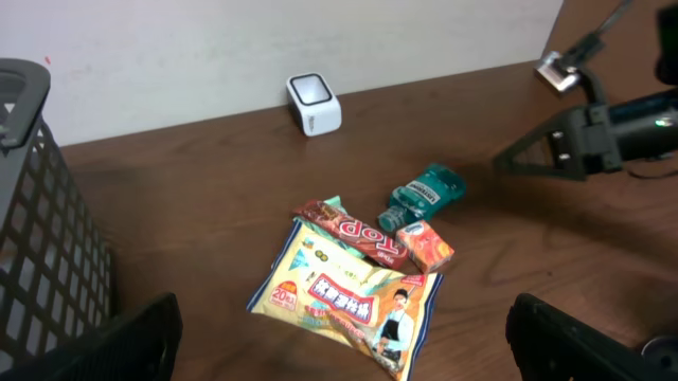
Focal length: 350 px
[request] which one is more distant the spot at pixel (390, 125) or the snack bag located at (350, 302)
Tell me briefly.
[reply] Probably the spot at pixel (390, 125).
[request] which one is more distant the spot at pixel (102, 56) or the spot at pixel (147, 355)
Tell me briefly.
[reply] Probably the spot at pixel (102, 56).
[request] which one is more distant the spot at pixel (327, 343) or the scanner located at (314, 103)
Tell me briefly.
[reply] Probably the scanner located at (314, 103).
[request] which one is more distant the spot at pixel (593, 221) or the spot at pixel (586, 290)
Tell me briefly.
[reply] Probably the spot at pixel (593, 221).
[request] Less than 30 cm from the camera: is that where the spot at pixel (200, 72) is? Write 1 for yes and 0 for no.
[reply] 0
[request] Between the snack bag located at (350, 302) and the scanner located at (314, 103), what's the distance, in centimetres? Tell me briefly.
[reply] About 42.9 cm.
